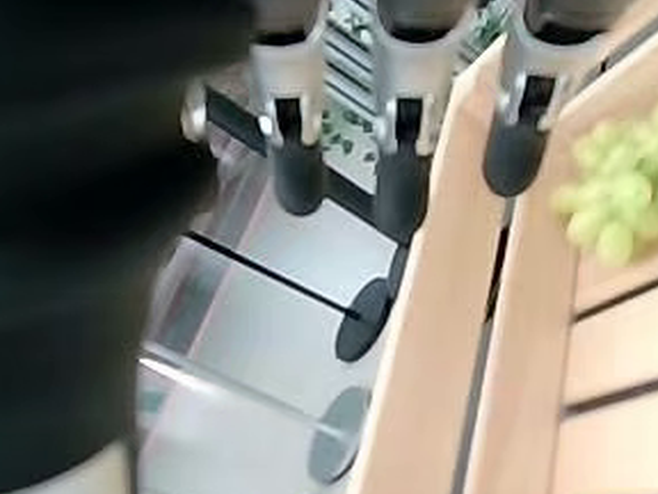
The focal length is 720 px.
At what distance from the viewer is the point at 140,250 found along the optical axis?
0.259 ft

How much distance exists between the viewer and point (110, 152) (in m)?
0.07

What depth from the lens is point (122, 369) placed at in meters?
0.11

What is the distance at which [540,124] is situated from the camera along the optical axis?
172mm

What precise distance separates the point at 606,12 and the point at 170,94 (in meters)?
0.07

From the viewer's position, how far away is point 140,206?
74 millimetres

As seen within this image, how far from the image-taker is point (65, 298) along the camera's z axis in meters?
0.08

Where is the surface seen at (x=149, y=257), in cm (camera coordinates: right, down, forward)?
(-2.2, 0.1, 8.9)

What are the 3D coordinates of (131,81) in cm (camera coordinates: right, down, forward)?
(-1.7, -1.4, 6.5)

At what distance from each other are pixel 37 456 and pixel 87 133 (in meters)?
0.06

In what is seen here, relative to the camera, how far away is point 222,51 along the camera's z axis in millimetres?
71

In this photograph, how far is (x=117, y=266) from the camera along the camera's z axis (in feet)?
0.26

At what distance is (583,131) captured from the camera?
1.514 ft

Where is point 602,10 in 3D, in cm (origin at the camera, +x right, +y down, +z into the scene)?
(3.9, -3.3, 11.3)

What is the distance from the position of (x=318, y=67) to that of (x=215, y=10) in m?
0.09
